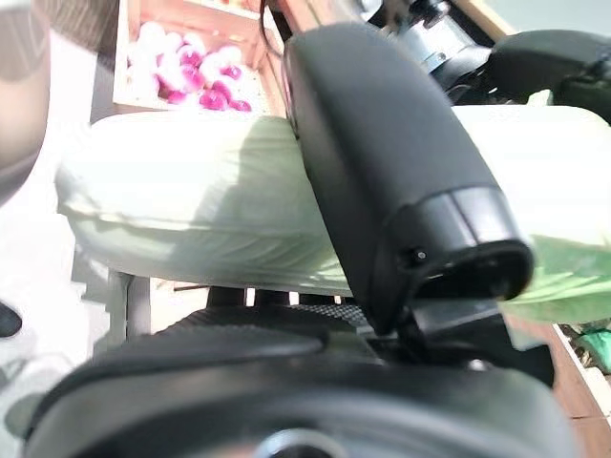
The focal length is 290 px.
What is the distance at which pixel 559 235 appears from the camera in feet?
0.320

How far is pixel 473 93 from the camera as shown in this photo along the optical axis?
0.670 ft

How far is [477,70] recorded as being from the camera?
203mm

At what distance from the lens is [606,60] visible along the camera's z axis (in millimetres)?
131

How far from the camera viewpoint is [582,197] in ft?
0.325

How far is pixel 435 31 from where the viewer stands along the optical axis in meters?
0.201

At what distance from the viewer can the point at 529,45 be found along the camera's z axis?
0.542ft

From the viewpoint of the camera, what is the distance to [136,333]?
721 mm

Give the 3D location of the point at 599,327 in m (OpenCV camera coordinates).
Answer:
(0.337, 0.119, 0.327)

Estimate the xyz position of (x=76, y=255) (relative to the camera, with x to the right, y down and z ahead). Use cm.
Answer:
(-57.3, 7.9, 72.8)

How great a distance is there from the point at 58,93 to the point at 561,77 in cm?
123.5

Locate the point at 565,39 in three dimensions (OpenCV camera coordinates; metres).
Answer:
(0.135, -0.096, 0.148)

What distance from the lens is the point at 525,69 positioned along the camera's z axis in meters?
0.169
